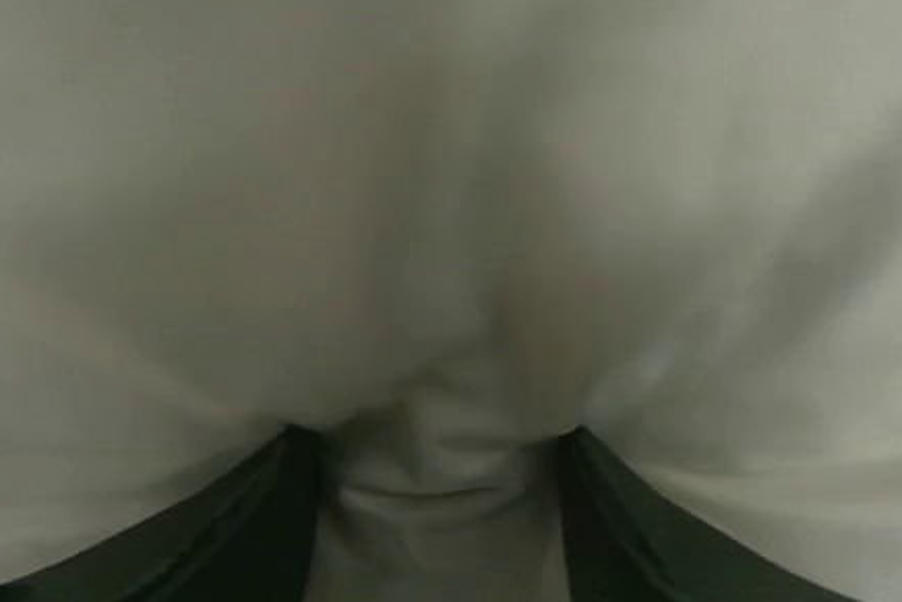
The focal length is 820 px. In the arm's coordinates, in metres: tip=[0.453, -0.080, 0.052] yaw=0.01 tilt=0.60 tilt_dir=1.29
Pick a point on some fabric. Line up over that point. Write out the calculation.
Fabric: pixel (720, 156)
Spot straight below the gripper: (444, 444)
Offset right in the image ~ 0.048 m
Offset up in the image ~ 0.051 m
Image right, in the arm's axes = (cos(yaw), sin(yaw)) = (cos(0.01), sin(0.01)) = (1.000, 0.010)
Image up, in the arm's axes = (-sin(yaw), cos(yaw)) = (-0.010, 1.000)
Move = offset right * image right + offset up * image up = 0.048 * (1.000, 0.010) + 0.051 * (-0.010, 1.000) = (0.047, 0.051) m
New position = tip + move = (0.453, -0.080) + (0.047, 0.051) = (0.500, -0.029) m
Distance to move = sqrt(0.047**2 + 0.051**2) = 0.069 m
Lined up to begin with (within 0.02 m)? 0.069 >= 0.02, so no
